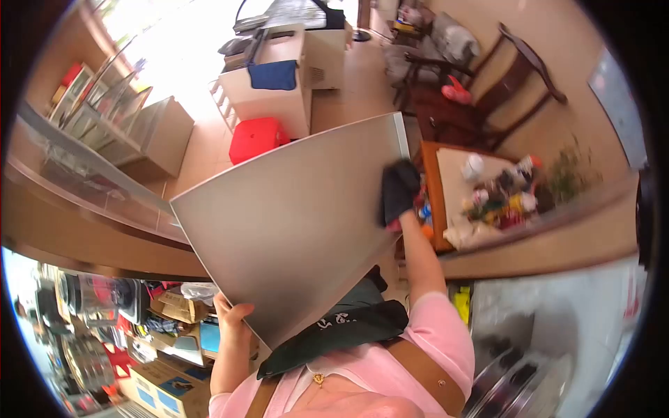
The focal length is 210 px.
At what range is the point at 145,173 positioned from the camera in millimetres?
1484

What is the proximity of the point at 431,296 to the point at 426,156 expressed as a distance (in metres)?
0.744

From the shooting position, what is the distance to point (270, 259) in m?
0.461

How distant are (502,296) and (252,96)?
5.189 feet

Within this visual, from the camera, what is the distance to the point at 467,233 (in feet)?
2.108

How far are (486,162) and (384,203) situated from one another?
96.2 cm

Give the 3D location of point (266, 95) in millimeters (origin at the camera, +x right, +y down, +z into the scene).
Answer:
(-356, -716, 1082)

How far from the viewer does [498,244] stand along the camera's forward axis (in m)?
0.537

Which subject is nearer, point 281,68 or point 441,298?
point 441,298

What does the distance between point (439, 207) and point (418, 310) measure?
0.619 meters

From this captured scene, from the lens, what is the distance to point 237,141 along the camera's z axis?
3.941 feet

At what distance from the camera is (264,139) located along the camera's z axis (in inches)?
48.24

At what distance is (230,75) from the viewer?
0.941m

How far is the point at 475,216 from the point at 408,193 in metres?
0.315

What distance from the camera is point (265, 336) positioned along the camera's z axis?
1.281 ft

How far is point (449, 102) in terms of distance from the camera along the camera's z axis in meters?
1.185

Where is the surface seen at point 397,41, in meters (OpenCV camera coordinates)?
(0.805, -1.984, 1.708)

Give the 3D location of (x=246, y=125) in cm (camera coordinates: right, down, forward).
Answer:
(-50.6, -57.6, 119.0)

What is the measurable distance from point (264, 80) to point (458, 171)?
1.093 m
